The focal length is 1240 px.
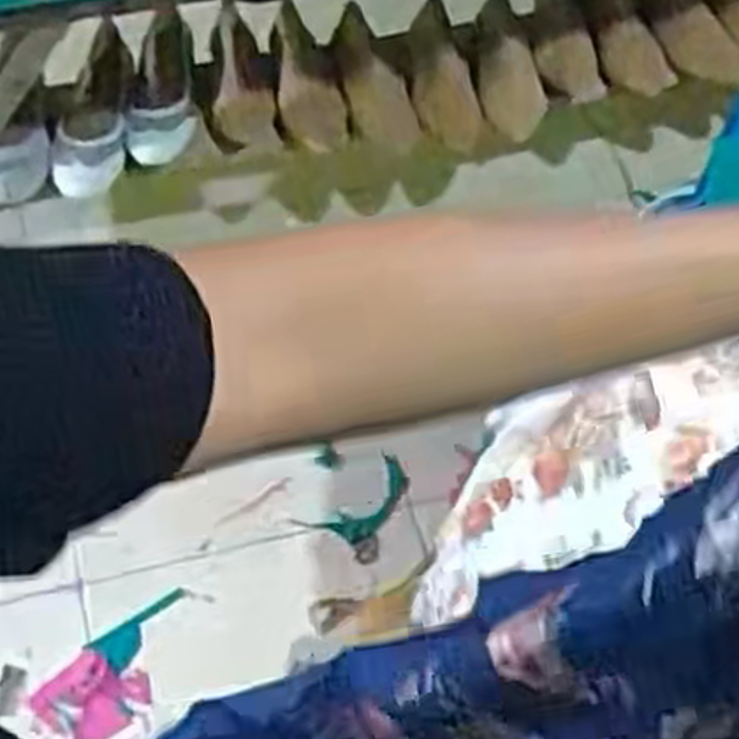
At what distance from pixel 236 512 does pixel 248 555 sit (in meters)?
0.060

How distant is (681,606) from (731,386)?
0.295 m

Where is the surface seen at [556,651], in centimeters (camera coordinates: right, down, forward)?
(10.6, 16.0, 70.1)

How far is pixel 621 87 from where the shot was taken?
1551 mm

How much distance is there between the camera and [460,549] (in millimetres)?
1115

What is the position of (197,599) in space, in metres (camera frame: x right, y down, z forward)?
(-0.200, 0.267, 1.427)

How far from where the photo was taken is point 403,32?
158.9 centimetres

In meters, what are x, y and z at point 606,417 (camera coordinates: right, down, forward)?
(0.183, 0.038, 0.962)

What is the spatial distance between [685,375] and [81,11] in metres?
0.571

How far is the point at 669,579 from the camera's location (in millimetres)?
600

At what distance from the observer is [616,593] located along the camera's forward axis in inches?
24.85

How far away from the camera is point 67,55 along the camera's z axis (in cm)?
141.5

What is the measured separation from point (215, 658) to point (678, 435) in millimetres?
696

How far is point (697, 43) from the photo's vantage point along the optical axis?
1.568 meters

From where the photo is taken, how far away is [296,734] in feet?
3.845

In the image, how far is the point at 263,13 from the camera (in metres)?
1.522
